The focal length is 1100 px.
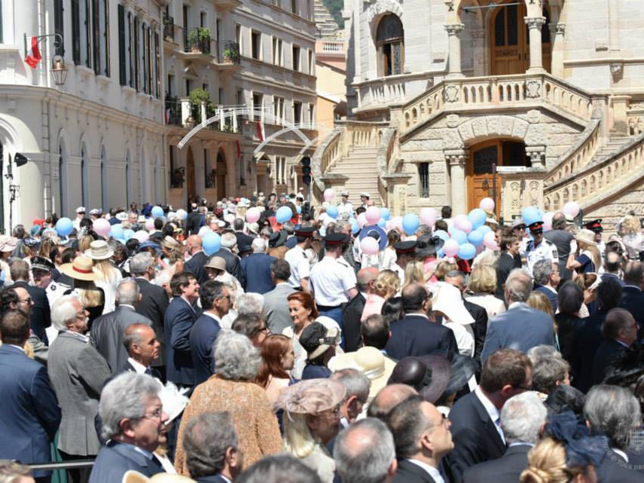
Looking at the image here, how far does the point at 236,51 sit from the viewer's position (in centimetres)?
5292

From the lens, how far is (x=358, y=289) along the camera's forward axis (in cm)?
1144

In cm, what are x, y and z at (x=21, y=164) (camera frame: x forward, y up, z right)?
(2582, 181, -708)

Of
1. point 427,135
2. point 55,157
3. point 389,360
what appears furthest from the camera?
point 427,135

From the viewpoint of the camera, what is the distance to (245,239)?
615 inches

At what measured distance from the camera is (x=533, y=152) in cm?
3190

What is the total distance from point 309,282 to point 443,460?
6004 mm

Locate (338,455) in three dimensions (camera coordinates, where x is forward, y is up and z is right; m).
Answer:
(4.96, -0.97, 0.08)

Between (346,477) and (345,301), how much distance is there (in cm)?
698

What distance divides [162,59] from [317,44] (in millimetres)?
36848

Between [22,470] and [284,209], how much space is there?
13.7 metres

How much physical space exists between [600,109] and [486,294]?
70.7 ft

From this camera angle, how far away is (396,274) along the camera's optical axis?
1036 centimetres

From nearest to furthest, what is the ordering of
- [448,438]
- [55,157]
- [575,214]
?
1. [448,438]
2. [575,214]
3. [55,157]

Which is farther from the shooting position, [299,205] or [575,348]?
[299,205]

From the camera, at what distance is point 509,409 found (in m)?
6.02

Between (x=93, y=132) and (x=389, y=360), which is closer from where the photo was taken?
(x=389, y=360)

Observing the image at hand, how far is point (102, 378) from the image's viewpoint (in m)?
8.05

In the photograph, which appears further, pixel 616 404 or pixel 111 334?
pixel 111 334

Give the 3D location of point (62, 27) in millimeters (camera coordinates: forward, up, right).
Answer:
(27869, 5439, -6606)

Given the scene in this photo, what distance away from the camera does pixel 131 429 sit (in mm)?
5824

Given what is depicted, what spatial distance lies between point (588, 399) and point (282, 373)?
7.80 ft

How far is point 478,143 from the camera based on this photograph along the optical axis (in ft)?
111
